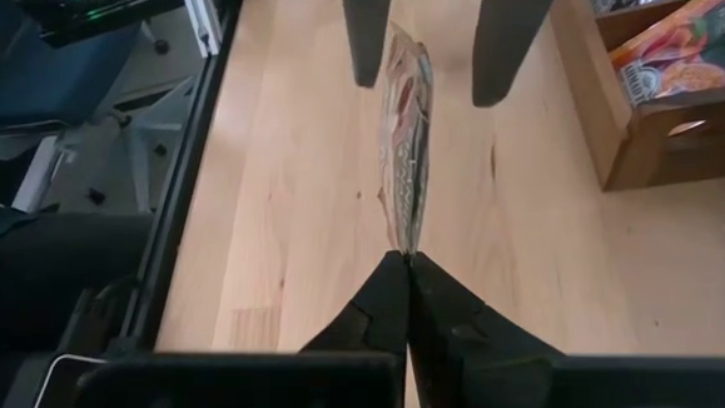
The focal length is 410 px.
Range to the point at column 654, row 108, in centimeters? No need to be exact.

17 cm

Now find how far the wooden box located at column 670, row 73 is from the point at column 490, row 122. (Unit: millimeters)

99 mm

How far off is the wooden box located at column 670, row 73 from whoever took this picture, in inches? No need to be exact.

8 in

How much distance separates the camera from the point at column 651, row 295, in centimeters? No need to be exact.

19 cm

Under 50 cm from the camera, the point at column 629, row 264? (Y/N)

Y

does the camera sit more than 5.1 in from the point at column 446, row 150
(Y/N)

Y

